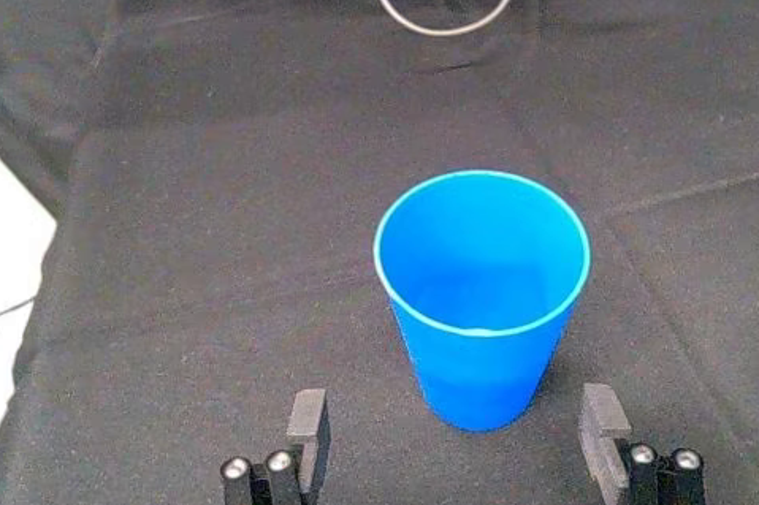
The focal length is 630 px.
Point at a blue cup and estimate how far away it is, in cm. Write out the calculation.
Pixel: (480, 250)
Edges: (453, 174), (533, 393)
Apparent size = √((533 - 453)² + (393 - 174)²) = 233 px
Actual size ≈ 7.9 cm
Depth = focal length · actual size / apparent size = 630 · 7.9 / 233 = 21.4 cm
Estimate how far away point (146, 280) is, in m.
0.287
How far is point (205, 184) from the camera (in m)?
0.330
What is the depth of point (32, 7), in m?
0.854
